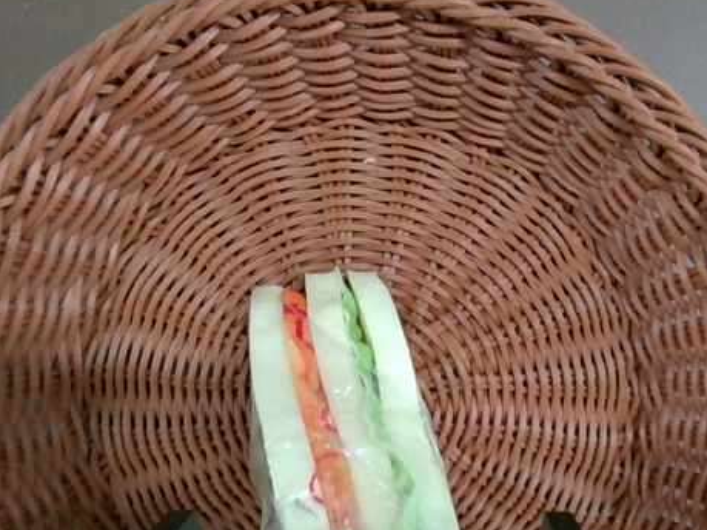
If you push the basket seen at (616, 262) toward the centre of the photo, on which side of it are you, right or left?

right

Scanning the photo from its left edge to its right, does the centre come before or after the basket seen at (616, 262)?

before

